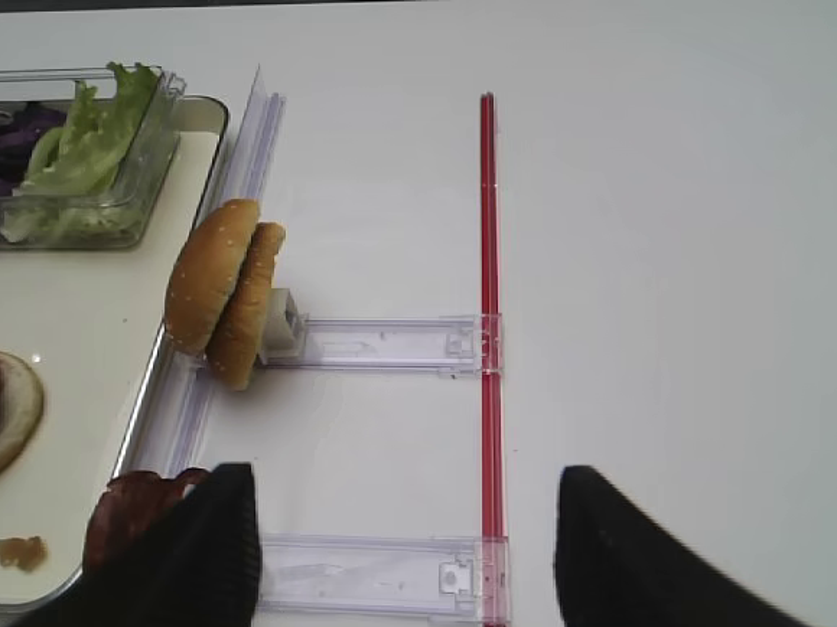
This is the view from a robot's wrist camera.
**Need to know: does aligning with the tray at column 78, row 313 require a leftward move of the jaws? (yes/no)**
Yes.

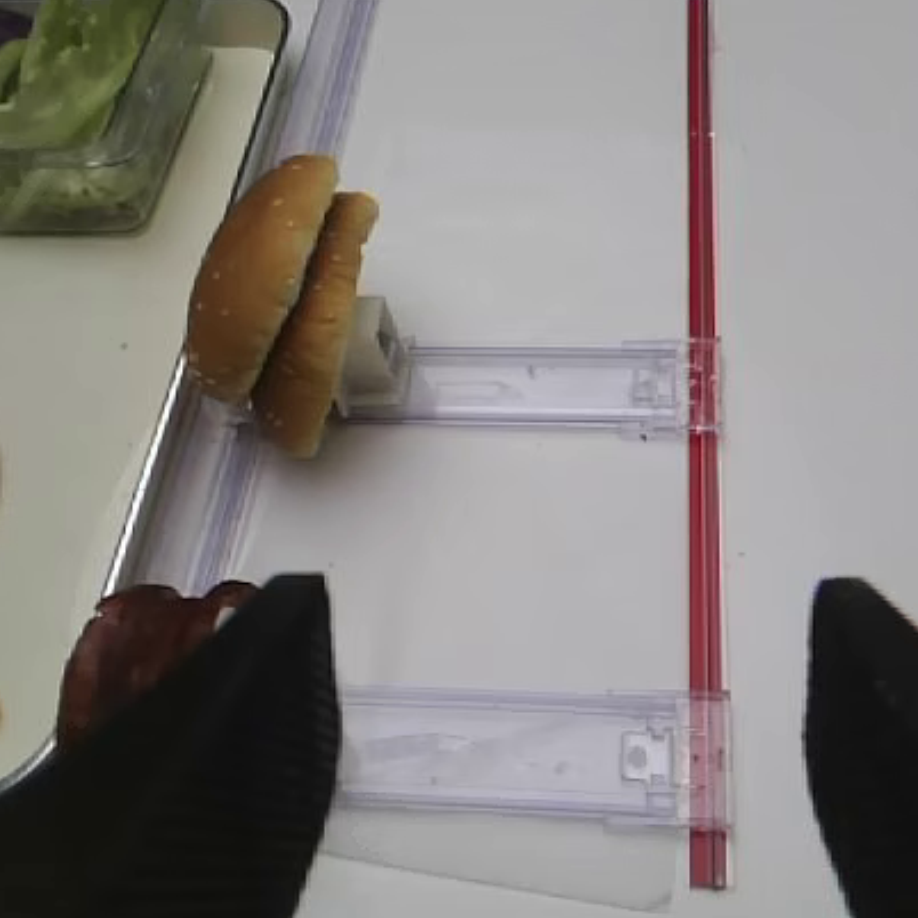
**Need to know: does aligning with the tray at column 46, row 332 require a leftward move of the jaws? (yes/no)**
Yes.

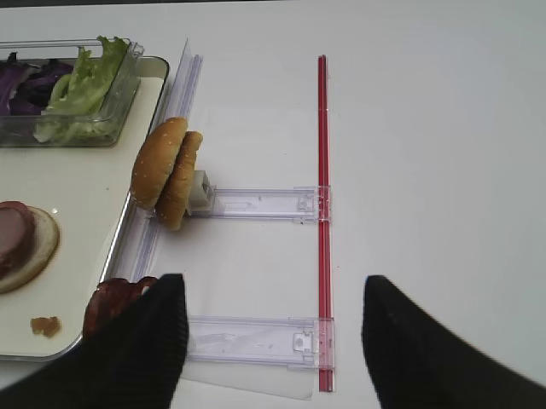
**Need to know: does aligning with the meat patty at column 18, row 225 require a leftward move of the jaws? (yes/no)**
Yes.

